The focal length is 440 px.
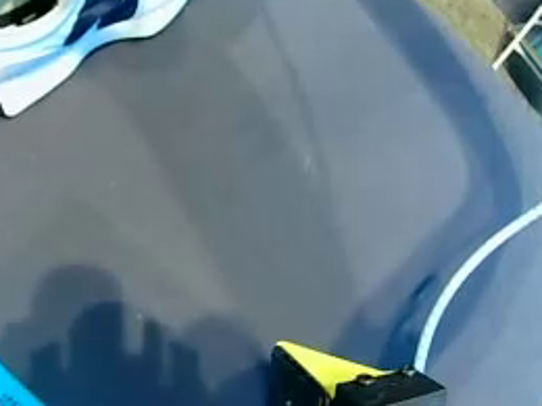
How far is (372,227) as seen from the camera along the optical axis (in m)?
0.419

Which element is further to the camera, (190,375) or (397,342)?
(397,342)

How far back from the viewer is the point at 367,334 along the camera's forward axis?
390 millimetres

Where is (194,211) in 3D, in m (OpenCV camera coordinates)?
(-0.063, 0.007, 0.361)

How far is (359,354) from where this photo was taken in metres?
0.382

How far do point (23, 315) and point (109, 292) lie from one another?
0.229 feet

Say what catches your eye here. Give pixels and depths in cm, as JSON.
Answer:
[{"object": "shoe", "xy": [80, 17], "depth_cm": 30.7}]

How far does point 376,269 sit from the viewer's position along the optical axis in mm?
410

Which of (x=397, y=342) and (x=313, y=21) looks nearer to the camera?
(x=397, y=342)

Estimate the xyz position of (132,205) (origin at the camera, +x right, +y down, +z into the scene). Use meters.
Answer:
(-0.111, 0.002, 0.344)

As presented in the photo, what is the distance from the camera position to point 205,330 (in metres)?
0.339

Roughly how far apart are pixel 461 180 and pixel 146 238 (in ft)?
1.178

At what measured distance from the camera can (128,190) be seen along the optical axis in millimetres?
345

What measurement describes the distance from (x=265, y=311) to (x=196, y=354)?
67mm

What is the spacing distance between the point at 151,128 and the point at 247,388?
0.235 metres

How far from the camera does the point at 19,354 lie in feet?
0.920

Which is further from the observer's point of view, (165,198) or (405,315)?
(405,315)

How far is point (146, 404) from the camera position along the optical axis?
30.7 cm
